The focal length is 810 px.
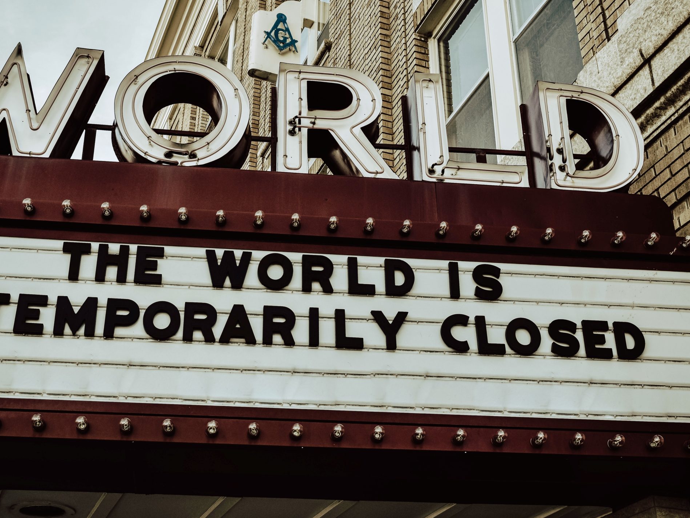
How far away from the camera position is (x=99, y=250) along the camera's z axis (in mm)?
4708

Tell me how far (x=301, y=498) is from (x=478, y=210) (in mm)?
2173

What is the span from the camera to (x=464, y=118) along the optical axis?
9.19 meters

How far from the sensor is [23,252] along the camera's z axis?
466 cm

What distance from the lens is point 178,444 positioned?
164 inches

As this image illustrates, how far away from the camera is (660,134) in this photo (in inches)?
234

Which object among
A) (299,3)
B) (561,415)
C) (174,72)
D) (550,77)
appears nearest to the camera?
(561,415)

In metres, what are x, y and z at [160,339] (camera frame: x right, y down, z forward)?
(-1.01, 0.45, 4.46)

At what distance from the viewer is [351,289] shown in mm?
4796

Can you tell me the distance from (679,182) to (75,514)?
16.0ft

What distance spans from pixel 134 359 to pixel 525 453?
216cm

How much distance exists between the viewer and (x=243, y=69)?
17.6 m

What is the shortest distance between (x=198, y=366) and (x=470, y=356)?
1.54m

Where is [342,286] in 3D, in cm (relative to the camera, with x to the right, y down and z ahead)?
(-2, 16, 483)

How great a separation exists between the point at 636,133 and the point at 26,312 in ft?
13.4

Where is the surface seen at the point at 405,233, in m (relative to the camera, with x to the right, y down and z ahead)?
(0.37, -0.15, 5.00)

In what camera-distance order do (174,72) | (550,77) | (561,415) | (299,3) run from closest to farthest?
(561,415)
(174,72)
(550,77)
(299,3)

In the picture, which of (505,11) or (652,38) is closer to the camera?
(652,38)

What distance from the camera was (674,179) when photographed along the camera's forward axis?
5742 mm

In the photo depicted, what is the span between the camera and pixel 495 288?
16.2 ft

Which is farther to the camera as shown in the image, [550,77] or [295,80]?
[550,77]

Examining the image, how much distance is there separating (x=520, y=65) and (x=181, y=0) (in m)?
16.8

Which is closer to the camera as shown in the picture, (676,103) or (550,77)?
(676,103)
